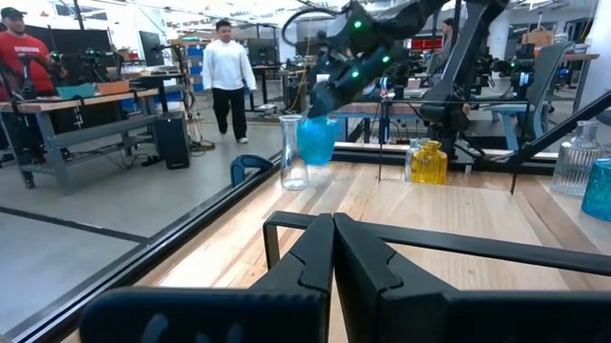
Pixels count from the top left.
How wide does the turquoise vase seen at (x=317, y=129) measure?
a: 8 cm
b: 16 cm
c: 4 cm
a
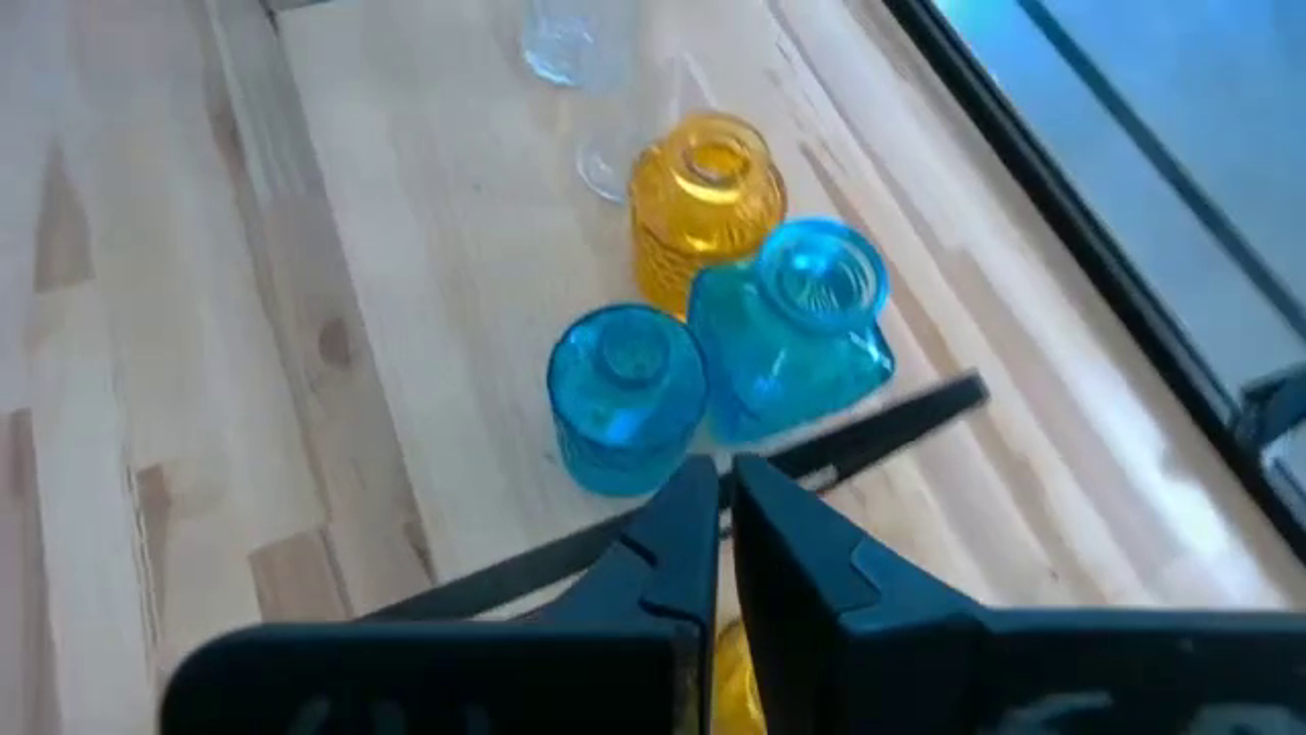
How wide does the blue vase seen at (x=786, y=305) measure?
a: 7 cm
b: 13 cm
a
